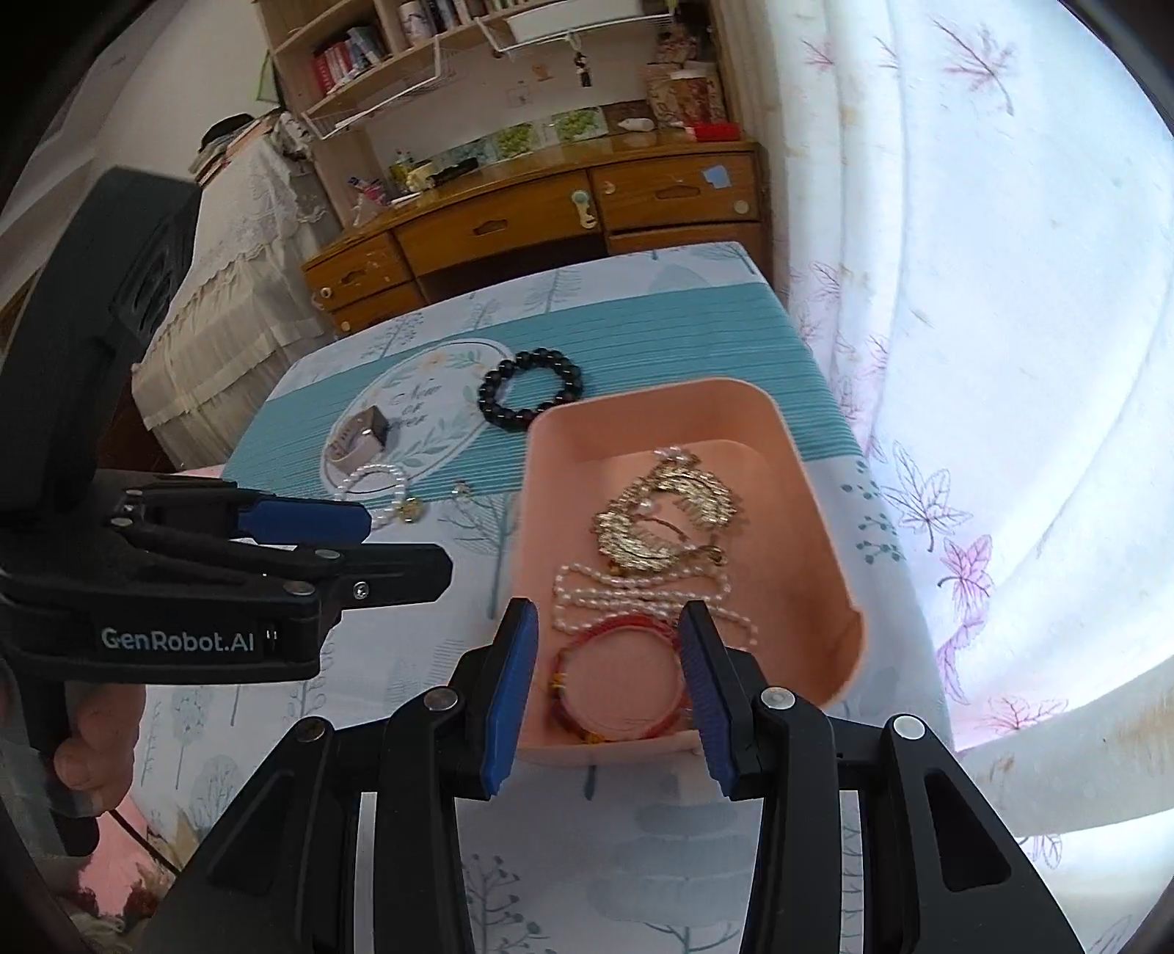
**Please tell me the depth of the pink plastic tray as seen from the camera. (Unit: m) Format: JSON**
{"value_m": 0.202}

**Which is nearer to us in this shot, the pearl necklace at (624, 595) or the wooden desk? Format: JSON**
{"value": "pearl necklace"}

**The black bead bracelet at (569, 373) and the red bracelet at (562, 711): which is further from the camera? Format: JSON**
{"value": "black bead bracelet"}

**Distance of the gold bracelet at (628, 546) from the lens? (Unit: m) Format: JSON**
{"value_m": 0.226}

